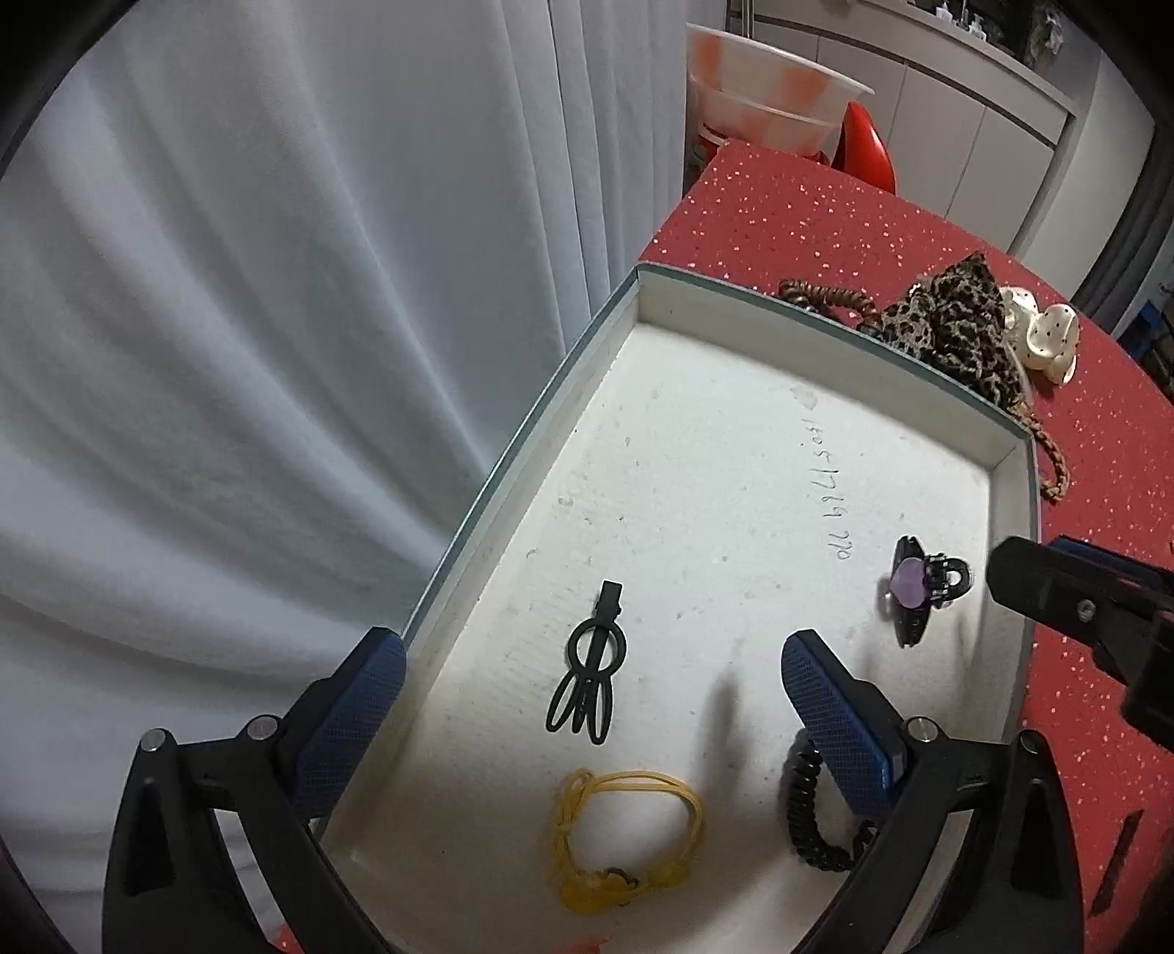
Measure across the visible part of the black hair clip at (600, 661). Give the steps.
Physical size ≈ 1.9 cm
Edges: (565, 652), (620, 667)
Apparent size = sqrt((620 - 565)^2 + (667 - 652)^2) = 57 px
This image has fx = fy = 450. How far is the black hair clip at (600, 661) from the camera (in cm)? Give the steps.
Depth = focal length * physical size / apparent size = 450 * 1.9 / 57 = 15.0 cm
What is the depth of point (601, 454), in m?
0.182
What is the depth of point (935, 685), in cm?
13.0
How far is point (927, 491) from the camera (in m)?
0.162
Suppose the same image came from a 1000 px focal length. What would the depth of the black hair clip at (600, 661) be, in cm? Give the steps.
Depth = focal length * physical size / apparent size = 1000 * 1.9 / 57 = 33.3 cm
